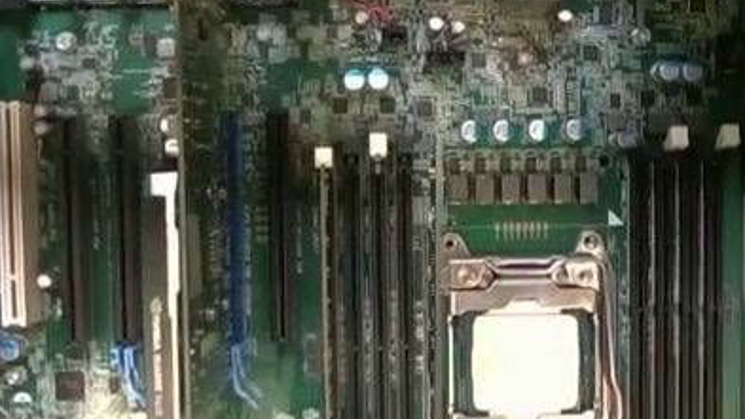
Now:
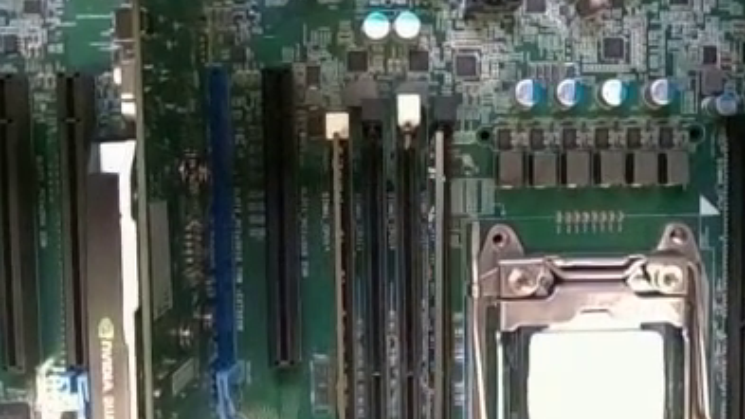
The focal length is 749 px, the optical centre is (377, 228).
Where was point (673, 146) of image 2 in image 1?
[586, 171]
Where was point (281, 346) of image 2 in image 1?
[281, 325]
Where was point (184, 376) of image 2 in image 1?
[209, 344]
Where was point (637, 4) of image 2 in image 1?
[558, 61]
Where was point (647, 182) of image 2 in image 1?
[566, 200]
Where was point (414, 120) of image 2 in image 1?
[382, 152]
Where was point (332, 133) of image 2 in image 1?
[320, 163]
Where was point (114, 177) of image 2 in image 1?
[162, 198]
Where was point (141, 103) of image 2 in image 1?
[182, 146]
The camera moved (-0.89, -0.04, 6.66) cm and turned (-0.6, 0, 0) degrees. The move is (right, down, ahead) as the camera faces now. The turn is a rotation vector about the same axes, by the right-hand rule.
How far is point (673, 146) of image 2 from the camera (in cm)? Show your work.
Match in image 1: (586, 171)
Lens distortion: small
Corrected for the turn = (586, 171) rotated by (0.6, 0, 0) degrees = (586, 163)
Disparity in x = 586 - 673 = -87 px
Pixels from centre = 586 - 377 = 209 px
Depth = (focal length * move right - pixels from centre * move ahead) / disparity = (749 * (-0.89) - 209 * 6.66) / (-87) = (-666.61 - 1391.94) / (-87) = -2058.55 / (-87) = 23.7 cm
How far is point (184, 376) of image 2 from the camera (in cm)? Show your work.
Match in image 1: (209, 344)
Lens distortion: small
Corrected for the turn = (209, 344) rotated by (0.6, 0, 0) degrees = (209, 336)
Disparity in y = 336 - 376 = -40 px
Pixels from centre = 336 - 228 = 108 px
Depth = (focal length * move down - pixels from centre * move ahead) / disparity = (749 * (-0.04) - 108 * 6.66) / (-40) = (-29.96 - 719.28) / (-40) = -749.24 / (-40) = 18.7 cm
